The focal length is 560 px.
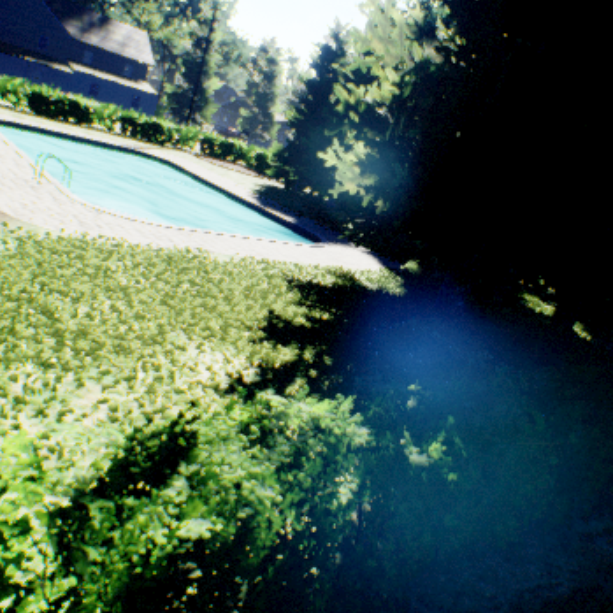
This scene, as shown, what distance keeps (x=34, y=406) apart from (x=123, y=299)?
4.24 meters

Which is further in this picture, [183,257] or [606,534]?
[183,257]

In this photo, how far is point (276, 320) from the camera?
12.5 meters

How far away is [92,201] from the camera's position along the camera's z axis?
32353 mm

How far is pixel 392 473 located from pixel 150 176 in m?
35.5

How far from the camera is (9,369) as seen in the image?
797 cm

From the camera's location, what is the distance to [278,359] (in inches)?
413

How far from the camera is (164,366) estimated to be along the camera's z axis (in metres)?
9.19

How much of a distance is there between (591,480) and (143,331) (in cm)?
765

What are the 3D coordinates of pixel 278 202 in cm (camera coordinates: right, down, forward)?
(-149, -586, 3156)

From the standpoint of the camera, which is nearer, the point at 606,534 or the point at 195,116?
the point at 606,534

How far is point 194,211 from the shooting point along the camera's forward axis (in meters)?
33.6

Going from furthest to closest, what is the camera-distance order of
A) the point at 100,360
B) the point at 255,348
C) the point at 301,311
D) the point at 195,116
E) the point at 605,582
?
the point at 195,116, the point at 301,311, the point at 255,348, the point at 100,360, the point at 605,582

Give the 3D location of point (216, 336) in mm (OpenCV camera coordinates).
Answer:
(-1595, 506, 10827)

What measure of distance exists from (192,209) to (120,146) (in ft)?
23.0

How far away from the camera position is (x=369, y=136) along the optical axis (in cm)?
1597

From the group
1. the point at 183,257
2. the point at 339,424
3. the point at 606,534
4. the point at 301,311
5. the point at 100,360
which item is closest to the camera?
the point at 339,424

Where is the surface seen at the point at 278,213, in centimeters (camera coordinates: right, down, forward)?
(-132, -468, 2802)

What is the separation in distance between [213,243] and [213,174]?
1929 centimetres

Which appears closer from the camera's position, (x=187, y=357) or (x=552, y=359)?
(x=187, y=357)

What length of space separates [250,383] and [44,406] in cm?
294

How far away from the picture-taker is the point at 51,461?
6.54 metres

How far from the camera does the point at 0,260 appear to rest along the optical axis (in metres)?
11.5
